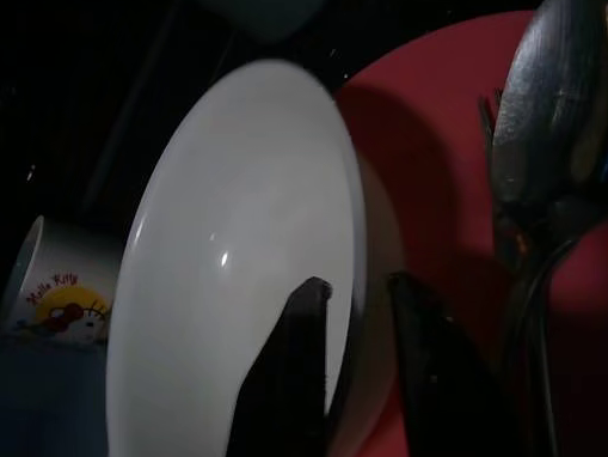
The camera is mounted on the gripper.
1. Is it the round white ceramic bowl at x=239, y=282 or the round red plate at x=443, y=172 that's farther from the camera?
The round white ceramic bowl.
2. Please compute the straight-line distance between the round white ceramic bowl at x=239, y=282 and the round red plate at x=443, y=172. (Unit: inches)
3.7 inches.
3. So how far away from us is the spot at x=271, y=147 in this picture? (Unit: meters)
0.179 meters.
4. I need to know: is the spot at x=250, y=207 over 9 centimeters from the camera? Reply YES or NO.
YES.
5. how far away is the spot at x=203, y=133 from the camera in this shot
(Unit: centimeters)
18.8 centimeters.
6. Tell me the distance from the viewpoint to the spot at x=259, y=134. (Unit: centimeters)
17.8 centimeters.
